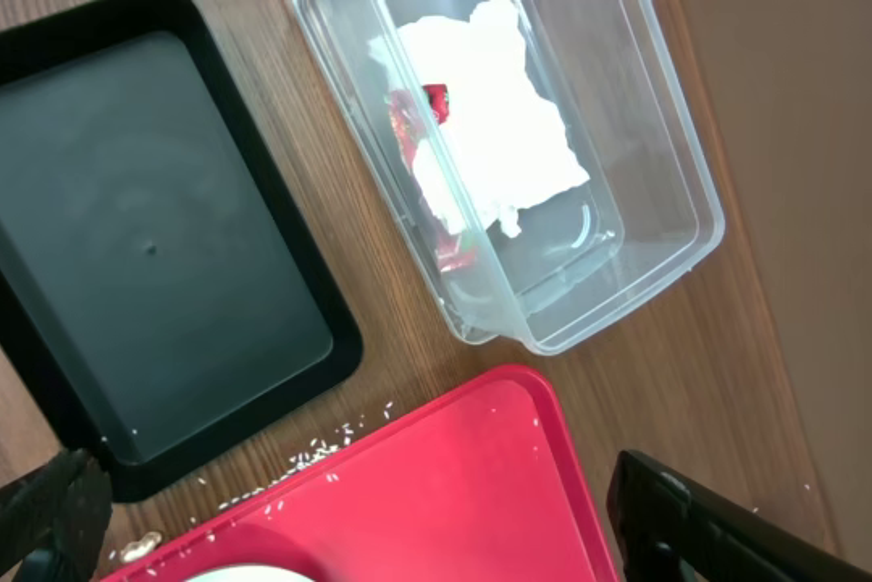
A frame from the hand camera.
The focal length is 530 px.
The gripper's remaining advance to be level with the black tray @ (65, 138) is 26.6 centimetres.
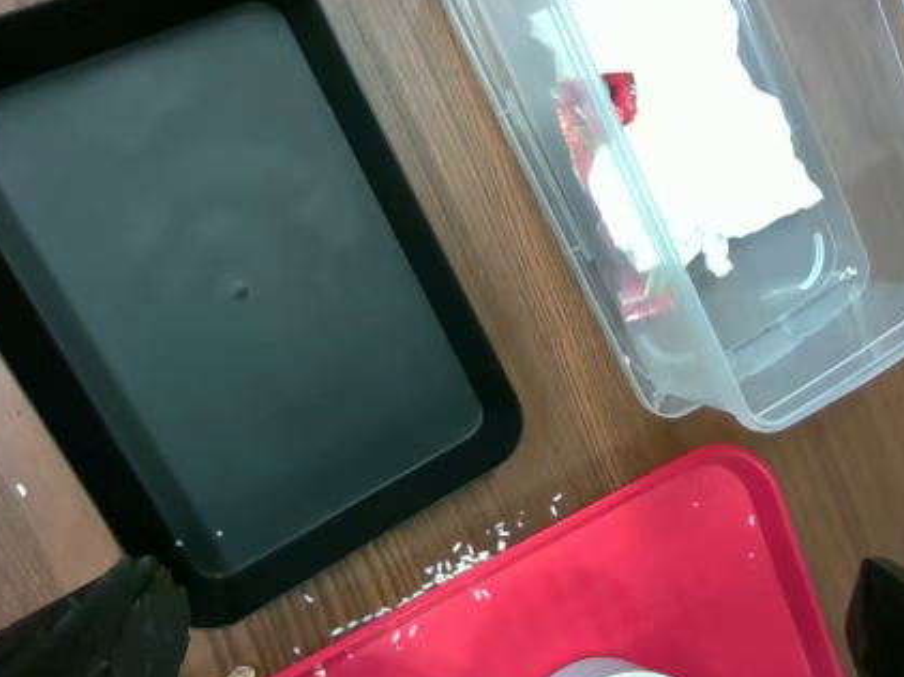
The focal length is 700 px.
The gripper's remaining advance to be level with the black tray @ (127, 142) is 26.7 centimetres.
